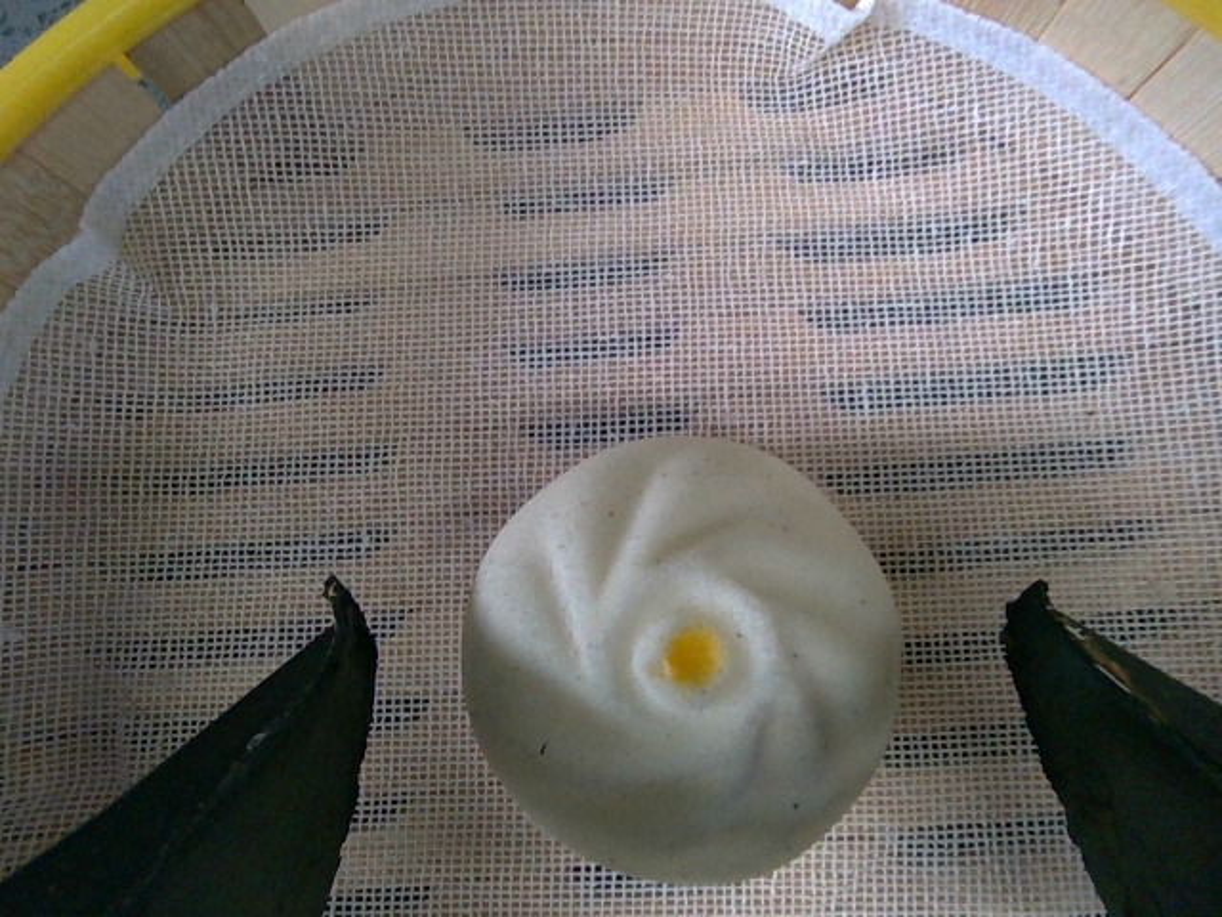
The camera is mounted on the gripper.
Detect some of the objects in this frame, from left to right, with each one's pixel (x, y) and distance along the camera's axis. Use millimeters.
1. yellow basket: [71, 104]; 101 mm
2. white mesh cloth: [394, 270]; 128 mm
3. white steamed bun: [680, 660]; 81 mm

